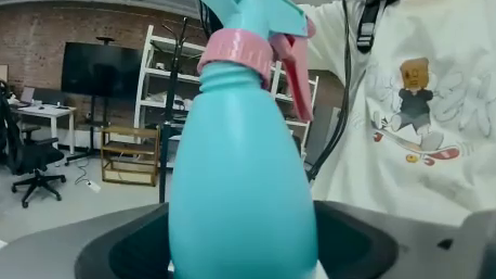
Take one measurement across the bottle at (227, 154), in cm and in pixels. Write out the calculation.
Real size ≈ 5.1 cm
Endpoints: (178, 154), (298, 154)
Size in pixels = 298 − 178 = 120 px
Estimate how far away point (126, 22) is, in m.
2.066
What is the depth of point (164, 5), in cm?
217.6
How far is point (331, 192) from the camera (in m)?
0.205
